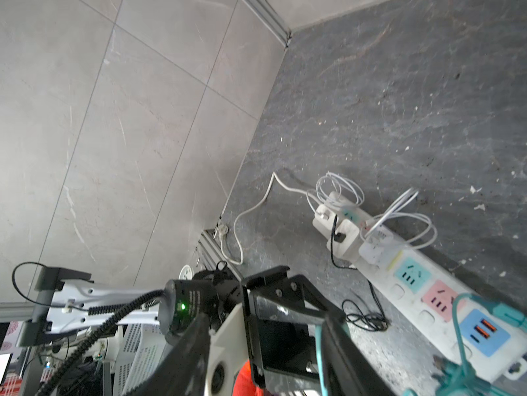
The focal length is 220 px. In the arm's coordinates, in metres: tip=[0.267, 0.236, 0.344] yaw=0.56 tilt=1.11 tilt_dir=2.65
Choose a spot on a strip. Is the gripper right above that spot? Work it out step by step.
Strip: pixel (507, 350)
Where the gripper would land: (427, 309)
Gap right in the picture ≈ 0.063 m
Gap up in the picture ≈ -0.036 m
Picture right, in the arm's axes = (cos(yaw), sin(yaw)) = (cos(0.56), sin(0.56)) = (0.847, 0.531)
Picture up, in the arm's axes = (-sin(yaw), cos(yaw)) = (-0.531, 0.847)
Move = gap right * picture right + gap up * picture up = 0.063 * (0.847, 0.531) + (-0.036) * (-0.531, 0.847) = (0.072, 0.003) m
Goal = tip + move = (0.267, 0.236) + (0.072, 0.003) = (0.339, 0.239) m
Length of the move = sqrt(0.072^2 + 0.003^2) = 0.072 m
Lined up (within 0.02 m)? 0.072 >= 0.02, so no
